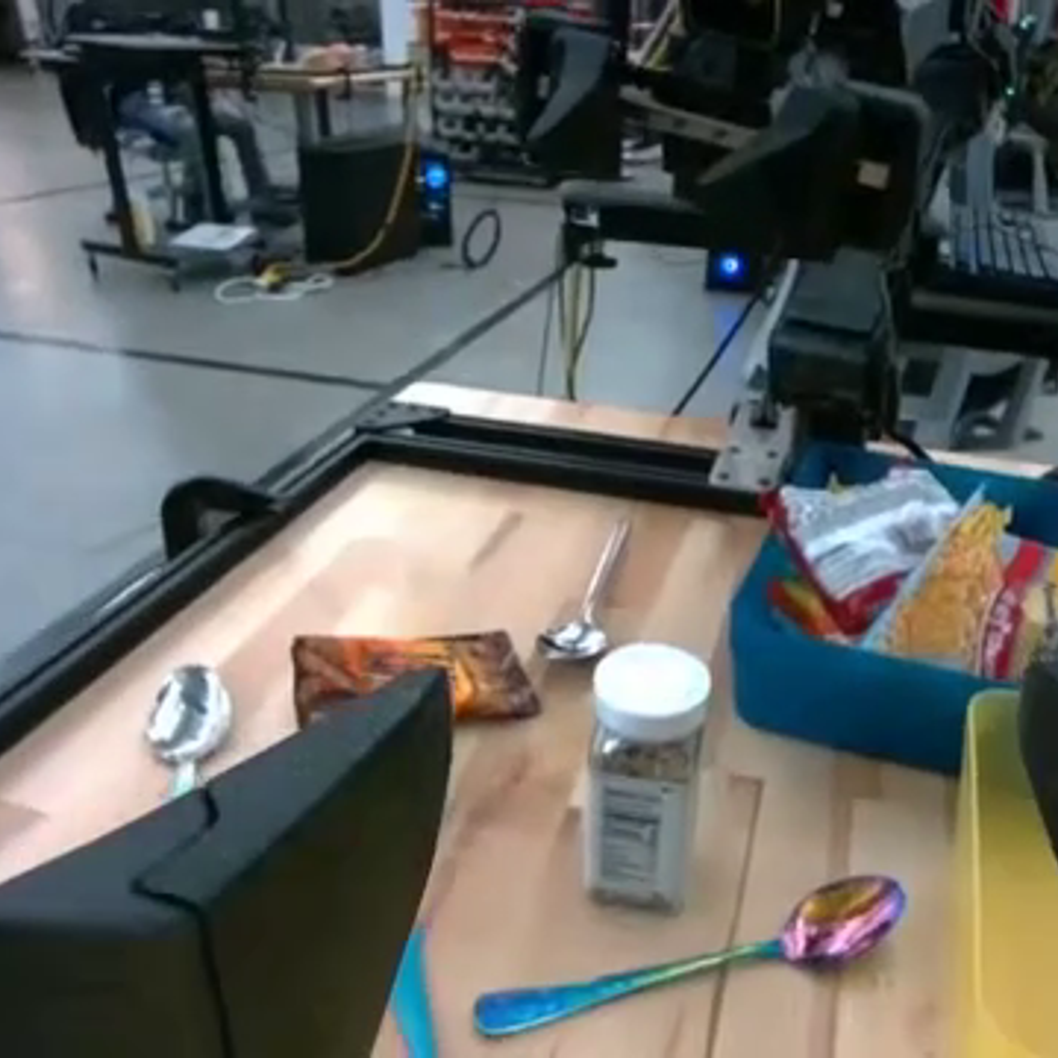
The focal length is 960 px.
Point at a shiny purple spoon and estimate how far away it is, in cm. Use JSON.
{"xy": [850, 912], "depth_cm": 38.1}
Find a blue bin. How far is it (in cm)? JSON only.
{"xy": [836, 695], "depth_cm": 47.3}
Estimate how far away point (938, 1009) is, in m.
0.36
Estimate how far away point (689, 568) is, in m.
0.65
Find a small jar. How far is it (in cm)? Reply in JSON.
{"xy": [653, 677], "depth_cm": 36.2}
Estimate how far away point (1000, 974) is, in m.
0.38
